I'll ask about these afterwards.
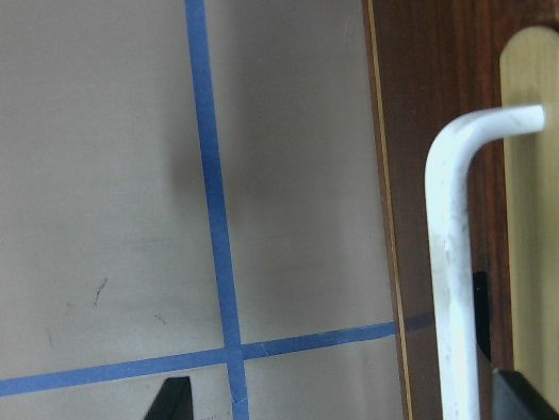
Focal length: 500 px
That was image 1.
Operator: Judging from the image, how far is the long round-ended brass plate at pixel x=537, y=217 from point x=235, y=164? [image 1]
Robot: about 176 millimetres
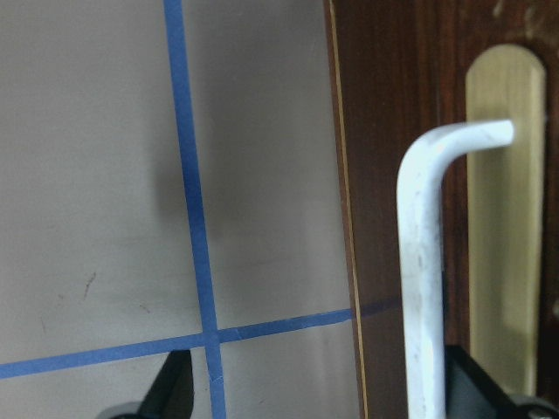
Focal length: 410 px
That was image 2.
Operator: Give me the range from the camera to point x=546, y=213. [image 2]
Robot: about 129 millimetres
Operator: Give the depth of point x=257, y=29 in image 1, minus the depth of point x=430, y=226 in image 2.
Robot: 153 millimetres
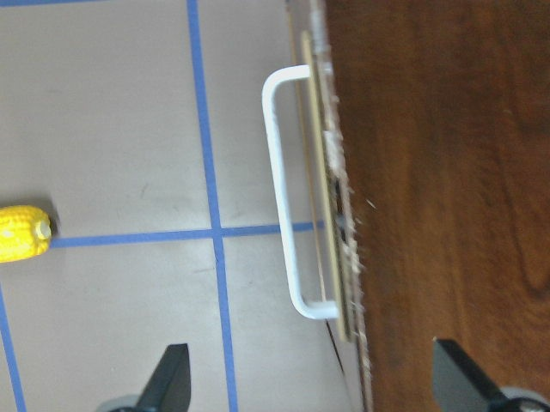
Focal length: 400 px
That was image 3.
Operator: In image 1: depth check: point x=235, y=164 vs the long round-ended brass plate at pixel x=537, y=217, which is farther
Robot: point x=235, y=164
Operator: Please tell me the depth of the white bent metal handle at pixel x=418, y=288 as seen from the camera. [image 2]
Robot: about 132 millimetres
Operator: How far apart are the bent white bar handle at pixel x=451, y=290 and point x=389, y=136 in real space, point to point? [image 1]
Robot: about 155 millimetres
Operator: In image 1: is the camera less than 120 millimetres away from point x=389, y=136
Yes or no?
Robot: no
